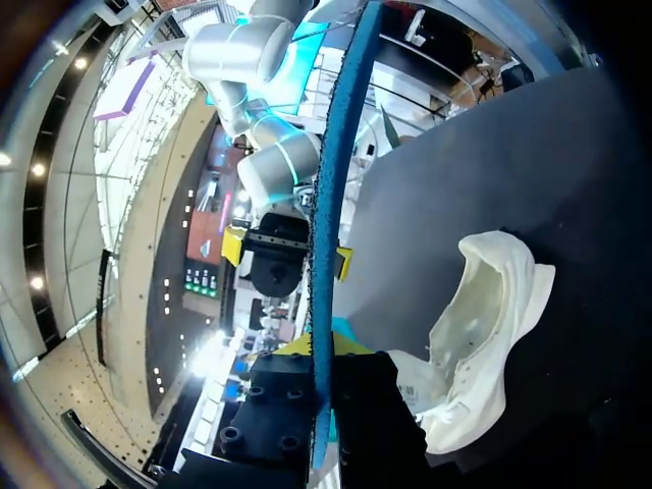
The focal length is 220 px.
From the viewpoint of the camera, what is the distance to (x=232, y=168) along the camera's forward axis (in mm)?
5537

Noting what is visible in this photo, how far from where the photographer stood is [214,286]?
598.0 cm

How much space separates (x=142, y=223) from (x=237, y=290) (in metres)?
3.39

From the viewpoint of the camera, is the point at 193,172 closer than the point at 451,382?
No

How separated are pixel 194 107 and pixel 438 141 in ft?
21.43

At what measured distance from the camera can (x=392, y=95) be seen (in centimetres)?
144.2

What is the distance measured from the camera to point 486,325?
192 mm

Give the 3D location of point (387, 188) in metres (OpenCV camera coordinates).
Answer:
(0.210, -0.201, 0.674)

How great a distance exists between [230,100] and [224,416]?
6702 mm

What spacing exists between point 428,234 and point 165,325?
6840 mm

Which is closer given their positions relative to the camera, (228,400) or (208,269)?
(228,400)

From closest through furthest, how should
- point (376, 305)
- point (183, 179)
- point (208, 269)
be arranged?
point (376, 305), point (183, 179), point (208, 269)

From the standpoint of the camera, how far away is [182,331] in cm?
546.8

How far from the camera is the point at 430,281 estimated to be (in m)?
0.37

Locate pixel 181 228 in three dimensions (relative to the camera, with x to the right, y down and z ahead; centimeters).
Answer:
(-422.5, -61.9, 538.7)

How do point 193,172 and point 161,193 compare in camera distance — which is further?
point 193,172

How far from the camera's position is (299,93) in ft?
3.52

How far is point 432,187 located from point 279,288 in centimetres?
38.0

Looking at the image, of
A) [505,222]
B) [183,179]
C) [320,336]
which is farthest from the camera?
[183,179]

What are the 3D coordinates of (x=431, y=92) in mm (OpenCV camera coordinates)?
(960, -1409, 1368)

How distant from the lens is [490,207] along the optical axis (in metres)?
0.25

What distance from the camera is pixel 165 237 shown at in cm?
470.6

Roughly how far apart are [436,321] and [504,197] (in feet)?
0.76
